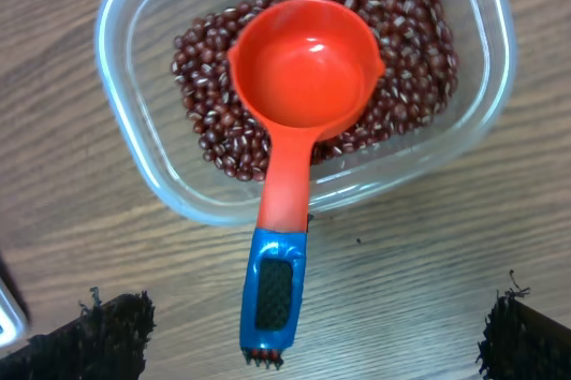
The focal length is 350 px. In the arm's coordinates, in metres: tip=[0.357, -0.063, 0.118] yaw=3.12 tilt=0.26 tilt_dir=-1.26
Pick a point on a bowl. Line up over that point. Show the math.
Bowl: pixel (204, 192)
Where the gripper would land: (340, 205)
Error right in the picture ≈ -0.061 m
Error up in the picture ≈ 0.019 m
Picture right, in the arm's axes = (cos(yaw), sin(yaw)) = (cos(3.12), sin(3.12)) = (-1.000, 0.022)
Picture up, in the arm's axes = (-sin(yaw), cos(yaw)) = (-0.022, -1.000)
Move = error right × picture right + error up × picture up = -0.061 × (-1.000, 0.022) + 0.019 × (-0.022, -1.000) = (0.061, -0.020) m
Target = tip + move = (0.357, -0.063) + (0.061, -0.020) = (0.418, -0.083) m
Length of the move = √(0.061² + (-0.020)²) = 0.064 m
Lined up before moving (within 0.02 m)? 0.064 ≥ 0.02, so no
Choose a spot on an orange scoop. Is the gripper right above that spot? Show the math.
Orange scoop: pixel (307, 68)
Where the gripper would land: (340, 205)
Error right in the picture ≈ -0.017 m
Error up in the picture ≈ 0.077 m
Picture right, in the arm's axes = (cos(yaw), sin(yaw)) = (cos(3.12), sin(3.12)) = (-1.000, 0.022)
Picture up, in the arm's axes = (-sin(yaw), cos(yaw)) = (-0.022, -1.000)
Move = error right × picture right + error up × picture up = -0.017 × (-1.000, 0.022) + 0.077 × (-0.022, -1.000) = (0.015, -0.077) m
Target = tip + move = (0.357, -0.063) + (0.015, -0.077) = (0.372, -0.140) m
Length of the move = √(0.015² + (-0.077)²) = 0.078 m
Lined up (within 0.02 m)? 0.078 ≥ 0.02, so no
